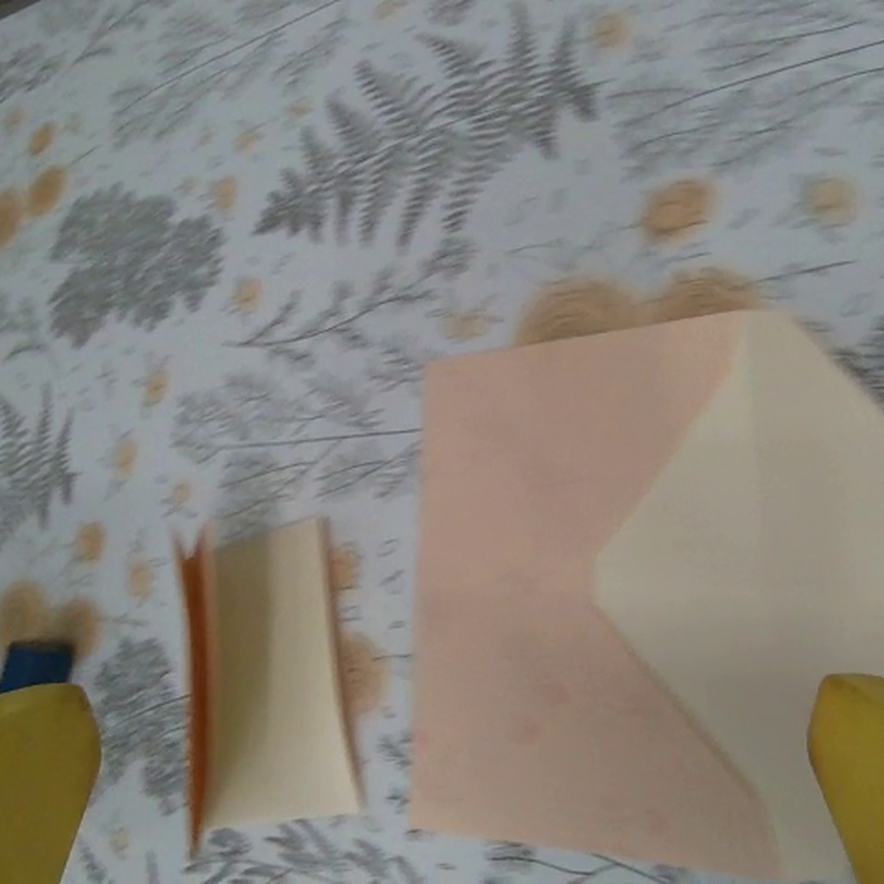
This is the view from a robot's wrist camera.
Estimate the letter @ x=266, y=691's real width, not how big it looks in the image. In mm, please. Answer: My estimate is 55 mm.
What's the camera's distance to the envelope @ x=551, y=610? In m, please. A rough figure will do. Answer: Looks like 0.23 m.
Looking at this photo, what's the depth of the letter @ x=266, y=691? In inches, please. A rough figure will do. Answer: The depth is 11 in.
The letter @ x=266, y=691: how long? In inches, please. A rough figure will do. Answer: I'd say 4 in.
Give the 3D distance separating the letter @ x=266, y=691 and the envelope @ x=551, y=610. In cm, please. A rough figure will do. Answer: 12 cm
